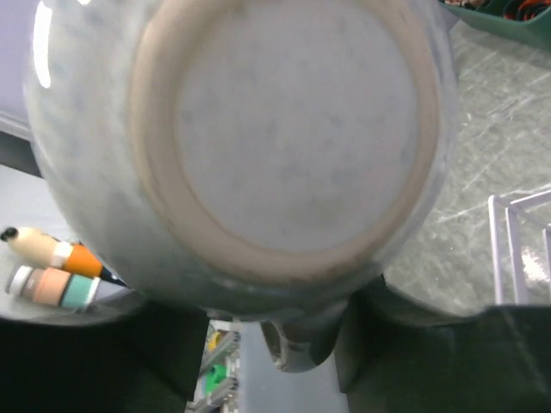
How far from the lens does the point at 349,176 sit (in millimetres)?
61

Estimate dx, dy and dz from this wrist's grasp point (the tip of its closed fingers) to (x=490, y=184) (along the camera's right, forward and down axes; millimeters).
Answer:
(266, 271, -44)

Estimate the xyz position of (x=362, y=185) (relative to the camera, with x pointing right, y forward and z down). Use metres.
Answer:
(0.015, 0.062, -0.004)

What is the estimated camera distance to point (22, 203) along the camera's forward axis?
2.608 metres

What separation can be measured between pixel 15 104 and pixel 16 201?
2.448 meters

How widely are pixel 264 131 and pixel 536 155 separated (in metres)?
0.441

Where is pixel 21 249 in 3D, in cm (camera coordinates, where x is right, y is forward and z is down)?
(-174.3, 223.8, 30.2)

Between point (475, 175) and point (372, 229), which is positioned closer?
point (372, 229)

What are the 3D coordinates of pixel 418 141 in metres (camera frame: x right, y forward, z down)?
(0.026, 0.064, -0.012)

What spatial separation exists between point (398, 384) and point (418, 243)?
1.547 feet

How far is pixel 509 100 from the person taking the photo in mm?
438

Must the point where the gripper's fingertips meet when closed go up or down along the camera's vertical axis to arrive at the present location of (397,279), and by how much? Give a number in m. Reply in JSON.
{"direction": "down", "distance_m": 0.092}

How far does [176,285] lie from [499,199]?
0.922 ft

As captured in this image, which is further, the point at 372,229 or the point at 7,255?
the point at 7,255

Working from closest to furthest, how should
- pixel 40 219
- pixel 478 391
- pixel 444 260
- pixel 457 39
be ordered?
pixel 478 391 → pixel 444 260 → pixel 457 39 → pixel 40 219

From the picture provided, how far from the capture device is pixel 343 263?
0.213 feet

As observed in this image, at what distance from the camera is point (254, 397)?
2.432 ft

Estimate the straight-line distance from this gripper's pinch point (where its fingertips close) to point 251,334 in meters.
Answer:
0.776

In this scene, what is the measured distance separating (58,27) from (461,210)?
1.574 ft

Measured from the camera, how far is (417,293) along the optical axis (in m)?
0.460

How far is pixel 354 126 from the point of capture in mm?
60

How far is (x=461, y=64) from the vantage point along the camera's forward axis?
21.10 inches

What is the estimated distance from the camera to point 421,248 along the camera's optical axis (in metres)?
0.481

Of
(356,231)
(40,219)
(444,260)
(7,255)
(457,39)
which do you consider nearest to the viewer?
(356,231)

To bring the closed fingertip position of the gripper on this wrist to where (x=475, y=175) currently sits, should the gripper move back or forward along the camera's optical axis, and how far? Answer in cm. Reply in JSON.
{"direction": "forward", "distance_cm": 29.4}

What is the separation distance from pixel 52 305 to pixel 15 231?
606 mm

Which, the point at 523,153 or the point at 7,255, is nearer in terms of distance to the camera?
the point at 523,153
